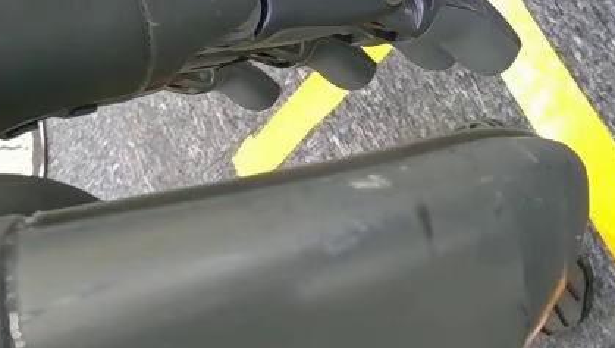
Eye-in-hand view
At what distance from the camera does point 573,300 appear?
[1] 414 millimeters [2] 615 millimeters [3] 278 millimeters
[2]
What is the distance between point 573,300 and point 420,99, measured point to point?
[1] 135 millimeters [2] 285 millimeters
[2]
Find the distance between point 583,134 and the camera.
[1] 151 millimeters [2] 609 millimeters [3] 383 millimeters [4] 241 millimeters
[2]
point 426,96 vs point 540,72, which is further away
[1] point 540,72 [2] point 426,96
[2]
